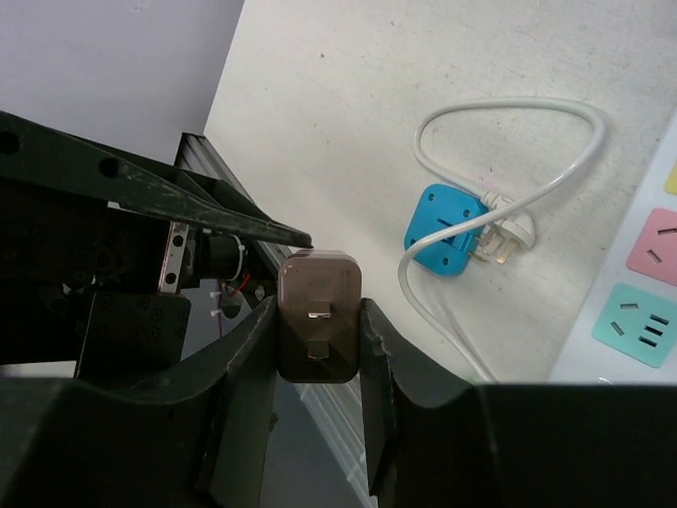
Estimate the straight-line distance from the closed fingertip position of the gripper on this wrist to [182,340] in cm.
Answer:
10.6

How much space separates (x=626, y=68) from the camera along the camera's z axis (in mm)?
247

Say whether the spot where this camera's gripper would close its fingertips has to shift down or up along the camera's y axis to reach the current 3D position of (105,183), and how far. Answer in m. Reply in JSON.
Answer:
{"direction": "up", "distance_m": 0.045}

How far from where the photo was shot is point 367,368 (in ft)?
0.278

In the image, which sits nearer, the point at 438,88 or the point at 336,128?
the point at 438,88

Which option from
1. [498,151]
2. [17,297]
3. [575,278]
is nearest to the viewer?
[17,297]

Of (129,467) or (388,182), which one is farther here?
(388,182)

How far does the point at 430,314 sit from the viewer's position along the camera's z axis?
32.4 cm

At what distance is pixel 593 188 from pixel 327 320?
217 millimetres

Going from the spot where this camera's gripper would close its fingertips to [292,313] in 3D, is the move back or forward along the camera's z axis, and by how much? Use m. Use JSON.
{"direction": "back", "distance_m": 0.019}

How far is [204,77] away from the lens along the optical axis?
0.716 metres

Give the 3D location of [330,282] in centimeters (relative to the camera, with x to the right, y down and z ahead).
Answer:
(-0.3, 0.7, 13.0)

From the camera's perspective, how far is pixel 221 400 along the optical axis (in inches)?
2.64

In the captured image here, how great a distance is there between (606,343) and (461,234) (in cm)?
12.1

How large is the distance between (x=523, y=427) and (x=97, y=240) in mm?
191

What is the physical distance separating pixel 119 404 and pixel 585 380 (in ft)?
0.833

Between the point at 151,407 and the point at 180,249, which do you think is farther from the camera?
the point at 180,249

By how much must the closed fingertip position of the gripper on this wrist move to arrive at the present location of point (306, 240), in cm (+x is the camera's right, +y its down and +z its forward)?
(-0.7, -2.4, 1.9)

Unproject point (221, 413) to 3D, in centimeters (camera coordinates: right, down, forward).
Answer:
(-1.8, 2.4, 6.5)

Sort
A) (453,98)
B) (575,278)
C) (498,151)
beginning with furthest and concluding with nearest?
(453,98) → (498,151) → (575,278)

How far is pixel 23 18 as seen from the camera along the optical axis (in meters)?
0.550

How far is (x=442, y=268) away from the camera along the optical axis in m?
0.322

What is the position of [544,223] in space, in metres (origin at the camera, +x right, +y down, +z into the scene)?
(0.140, -0.025, 0.280)

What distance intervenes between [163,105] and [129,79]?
0.212ft

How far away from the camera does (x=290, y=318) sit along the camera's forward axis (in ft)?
0.428

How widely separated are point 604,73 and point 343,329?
249 millimetres

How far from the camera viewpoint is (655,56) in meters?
0.236
